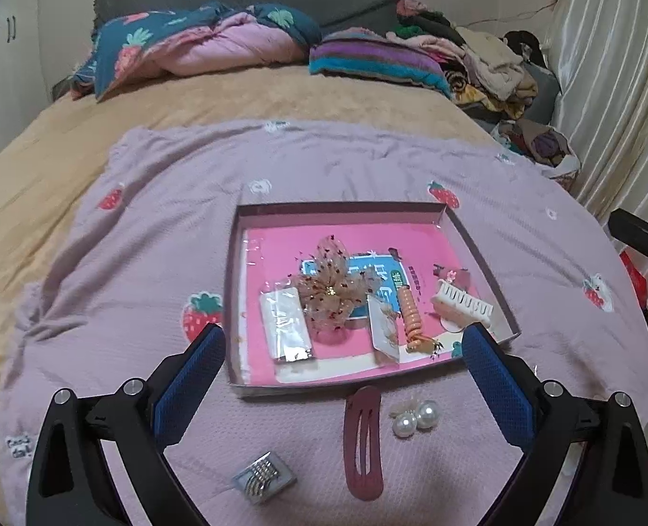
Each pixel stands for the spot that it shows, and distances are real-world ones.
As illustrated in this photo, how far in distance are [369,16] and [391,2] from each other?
0.660 ft

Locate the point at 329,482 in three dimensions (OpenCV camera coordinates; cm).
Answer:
(0.1, 18.6, 19.5)

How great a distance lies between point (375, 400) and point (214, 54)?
1.200m

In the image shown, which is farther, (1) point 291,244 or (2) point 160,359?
(1) point 291,244

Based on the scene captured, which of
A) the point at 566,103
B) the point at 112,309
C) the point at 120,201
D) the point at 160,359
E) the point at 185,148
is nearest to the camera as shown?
the point at 160,359

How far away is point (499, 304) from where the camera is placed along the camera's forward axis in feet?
0.991

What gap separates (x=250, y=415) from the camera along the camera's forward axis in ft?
0.751

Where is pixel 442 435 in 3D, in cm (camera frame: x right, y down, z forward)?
(10.9, 16.6, 22.6)

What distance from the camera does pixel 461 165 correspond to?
22.11 inches

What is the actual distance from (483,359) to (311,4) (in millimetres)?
2030

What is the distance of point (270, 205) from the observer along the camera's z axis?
1.184 ft

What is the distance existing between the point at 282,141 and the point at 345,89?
49.9 cm

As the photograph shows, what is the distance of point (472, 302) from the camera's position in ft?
0.947

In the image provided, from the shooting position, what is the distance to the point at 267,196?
0.414 m

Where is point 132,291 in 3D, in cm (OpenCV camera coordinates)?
(-22.2, 3.5, 28.4)

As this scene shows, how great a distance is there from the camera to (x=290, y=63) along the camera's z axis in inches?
41.14

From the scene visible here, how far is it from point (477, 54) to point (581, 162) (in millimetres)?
916

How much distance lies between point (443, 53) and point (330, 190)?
4.660 ft

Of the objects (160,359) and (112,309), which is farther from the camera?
(112,309)

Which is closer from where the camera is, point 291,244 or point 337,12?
point 291,244

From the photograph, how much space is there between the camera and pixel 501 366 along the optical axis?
78 millimetres

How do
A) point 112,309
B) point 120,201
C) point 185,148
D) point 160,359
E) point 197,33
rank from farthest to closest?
point 197,33 > point 185,148 > point 120,201 > point 112,309 > point 160,359

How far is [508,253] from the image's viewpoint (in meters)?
0.391
